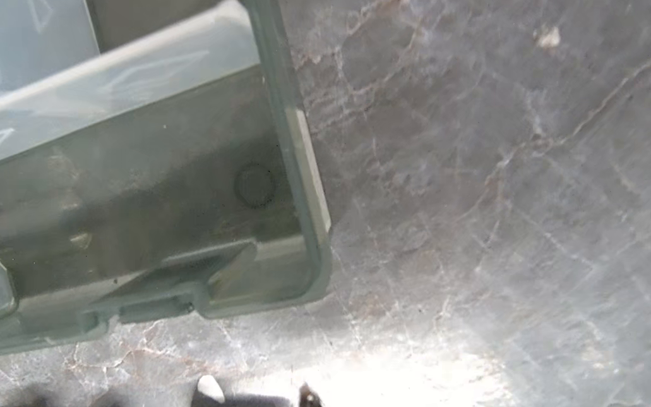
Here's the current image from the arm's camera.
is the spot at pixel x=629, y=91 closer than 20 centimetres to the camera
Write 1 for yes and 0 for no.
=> 1
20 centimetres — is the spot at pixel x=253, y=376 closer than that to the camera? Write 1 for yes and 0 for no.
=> 1
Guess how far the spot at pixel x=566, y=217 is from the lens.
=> 14.5 centimetres.
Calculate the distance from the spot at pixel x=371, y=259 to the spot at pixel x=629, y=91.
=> 8.8 centimetres.
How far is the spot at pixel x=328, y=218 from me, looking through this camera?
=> 15.0 centimetres.
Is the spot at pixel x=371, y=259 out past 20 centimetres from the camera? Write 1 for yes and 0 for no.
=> 0
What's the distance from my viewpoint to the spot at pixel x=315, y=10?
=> 14.4 centimetres.
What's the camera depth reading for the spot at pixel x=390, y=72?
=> 14.4 centimetres.
